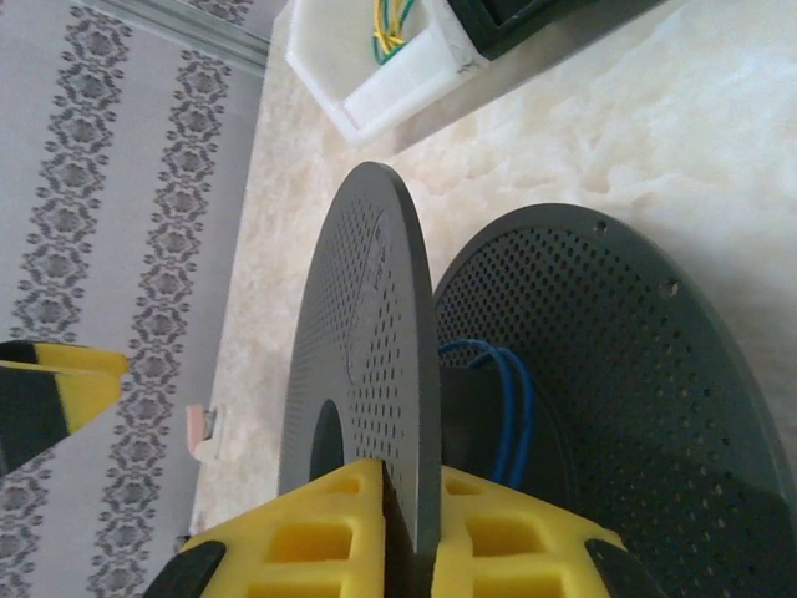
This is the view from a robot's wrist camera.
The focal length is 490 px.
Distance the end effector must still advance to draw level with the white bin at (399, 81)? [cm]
20.3 centimetres
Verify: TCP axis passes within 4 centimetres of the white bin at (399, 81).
no
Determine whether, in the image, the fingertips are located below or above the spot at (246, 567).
above
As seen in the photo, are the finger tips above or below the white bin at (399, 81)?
below
